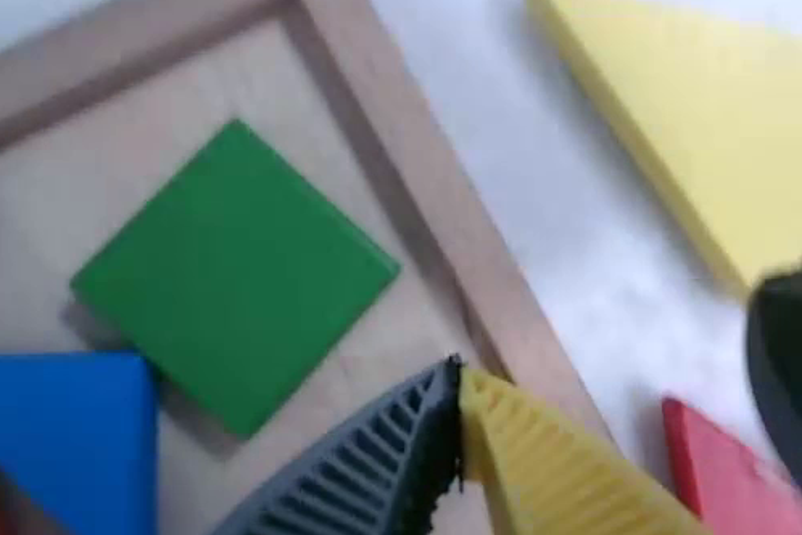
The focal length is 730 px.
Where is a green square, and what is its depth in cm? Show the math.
Location: (237, 276)
Edge pixels: (156, 364), (315, 190)
Size in the image = √((315 − 156)² + (364 − 190)²) = 236 px
Actual size ≈ 3.6 cm
Depth = focal length × actual size ÷ size in the image = 730 × 3.6 ÷ 236 = 11.1 cm
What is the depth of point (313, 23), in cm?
12.3
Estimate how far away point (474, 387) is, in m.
0.11
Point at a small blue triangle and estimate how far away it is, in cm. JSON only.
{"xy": [73, 413], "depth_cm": 11.2}
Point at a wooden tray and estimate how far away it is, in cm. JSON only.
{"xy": [266, 34], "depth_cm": 12.4}
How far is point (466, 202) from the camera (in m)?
0.12
